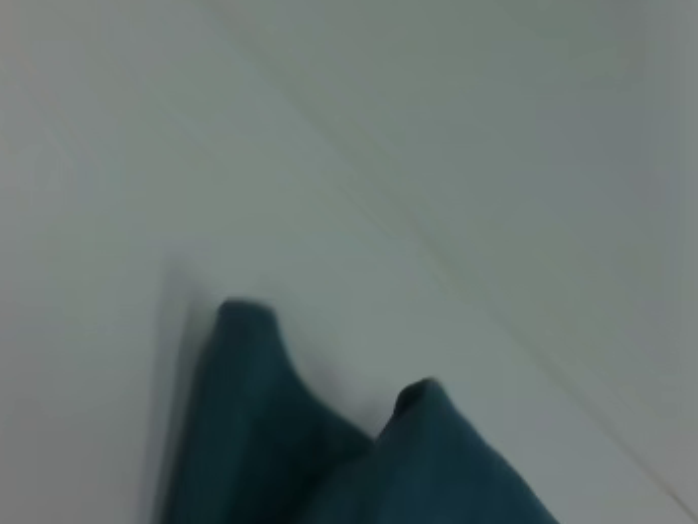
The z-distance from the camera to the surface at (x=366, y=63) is 396mm.
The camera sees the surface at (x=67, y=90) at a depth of 269mm.
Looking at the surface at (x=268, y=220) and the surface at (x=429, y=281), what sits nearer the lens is the surface at (x=268, y=220).
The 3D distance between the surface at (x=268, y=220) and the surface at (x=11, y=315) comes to 97mm.
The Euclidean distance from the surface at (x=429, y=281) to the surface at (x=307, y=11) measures 91mm.
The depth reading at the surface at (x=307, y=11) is 380mm.
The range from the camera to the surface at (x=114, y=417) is 238mm.
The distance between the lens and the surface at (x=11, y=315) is 227mm.
